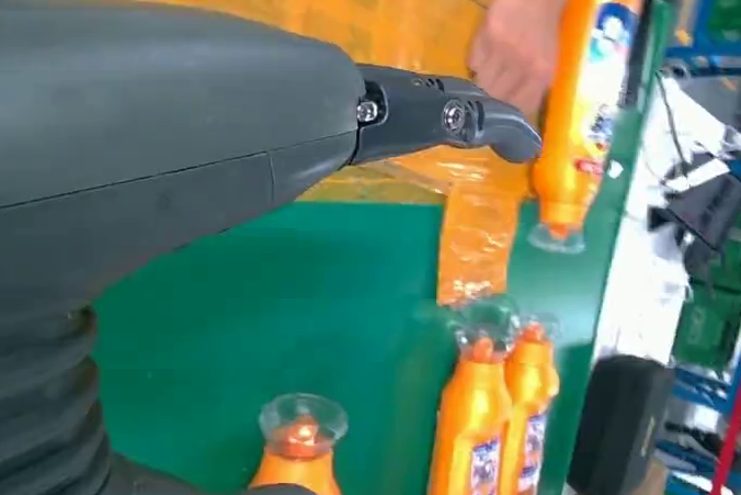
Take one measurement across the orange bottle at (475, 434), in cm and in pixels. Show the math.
Physical size ≈ 5.9 cm
Endpoints: (437, 429), (500, 438)
Size in the image = √((500 - 437)² + (438 - 429)²) = 64 px
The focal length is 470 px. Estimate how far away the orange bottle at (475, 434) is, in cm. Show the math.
Depth = focal length × physical size / size in the image = 470 × 5.9 / 64 = 43.3 cm
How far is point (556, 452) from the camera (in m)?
0.664
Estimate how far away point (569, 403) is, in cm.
65.9
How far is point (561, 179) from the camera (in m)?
0.441
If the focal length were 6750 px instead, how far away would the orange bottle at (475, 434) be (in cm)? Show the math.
Depth = focal length × physical size / size in the image = 6750 × 5.9 / 64 = 622.3 cm
